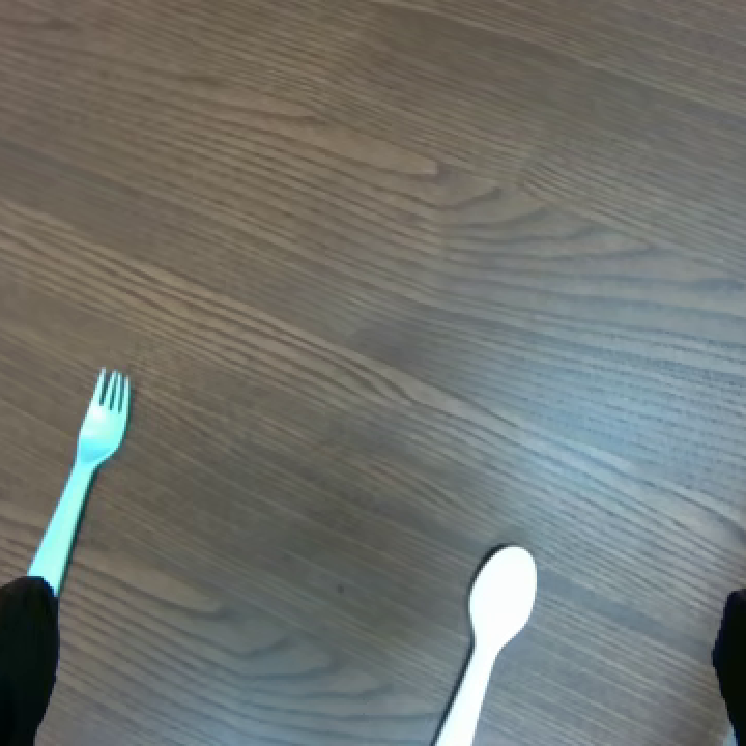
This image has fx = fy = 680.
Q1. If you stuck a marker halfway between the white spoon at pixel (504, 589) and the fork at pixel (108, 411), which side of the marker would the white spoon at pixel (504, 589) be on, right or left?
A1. right

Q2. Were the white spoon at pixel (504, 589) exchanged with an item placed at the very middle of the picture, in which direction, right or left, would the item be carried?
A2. right

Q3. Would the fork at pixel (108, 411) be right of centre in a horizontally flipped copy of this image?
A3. yes

